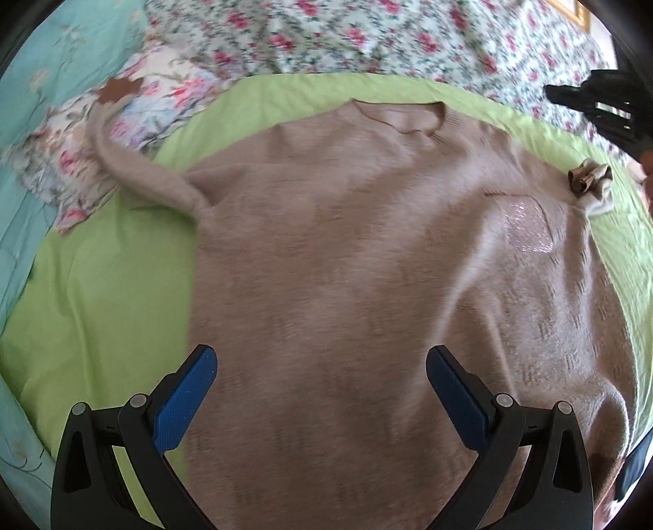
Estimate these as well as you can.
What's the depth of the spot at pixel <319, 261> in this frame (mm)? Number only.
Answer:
179
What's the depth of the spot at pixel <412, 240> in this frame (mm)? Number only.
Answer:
194
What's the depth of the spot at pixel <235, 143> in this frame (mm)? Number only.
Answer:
286
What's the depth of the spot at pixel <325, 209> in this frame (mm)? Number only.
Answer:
215
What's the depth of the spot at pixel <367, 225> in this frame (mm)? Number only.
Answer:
192
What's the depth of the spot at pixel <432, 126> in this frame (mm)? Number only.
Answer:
297
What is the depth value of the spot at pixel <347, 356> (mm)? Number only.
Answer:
148
